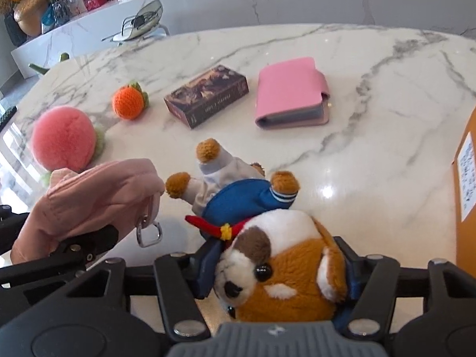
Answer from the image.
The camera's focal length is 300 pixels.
If the arm on the image's left takes whichever of the two is further left, which does it take, the pink wallet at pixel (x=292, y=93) or the crocheted orange ball?
[a] the crocheted orange ball
[b] the pink wallet
a
Which half of the frame is the better place to drop a tool that must not touch the crocheted orange ball, left or right?
[a] right
[b] left
a
